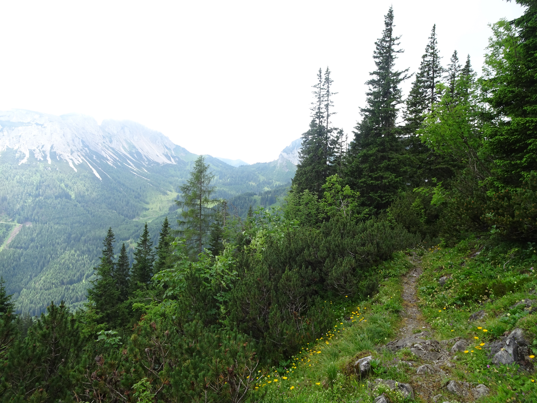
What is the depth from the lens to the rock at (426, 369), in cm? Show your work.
Opposite edges: (416, 369), (437, 369)
Physical span parallel to the image plane ~ 17.2 cm
Span in pixels = 437 - 416 = 21 px
Focal length ~ 370 px
Depth = focal length * physical span / span in pixels = 370 * 17.2 / 21 = 303.0 cm
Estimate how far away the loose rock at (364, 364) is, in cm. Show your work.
Opposite edges: (363, 357), (363, 376)
Physical span parallel to the image plane ~ 16.7 cm
Span in pixels = 376 - 357 = 19 px
Depth = focal length * physical span / span in pixels = 370 * 16.7 / 19 = 325.2 cm
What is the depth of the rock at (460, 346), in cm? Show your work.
Opposite edges: (451, 346), (467, 346)
Physical span parallel to the image plane ~ 14.3 cm
Span in pixels = 467 - 451 = 16 px
Depth = focal length * physical span / span in pixels = 370 * 14.3 / 16 = 330.7 cm
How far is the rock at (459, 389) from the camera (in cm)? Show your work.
Opposite edges: (446, 386), (468, 390)
Physical span parallel to the image plane ~ 17.0 cm
Span in pixels = sqrt((468 - 446)**2 + (390 - 386)**2) = 22 px
Depth = focal length * physical span / span in pixels = 370 * 17.0 / 22 = 285.9 cm
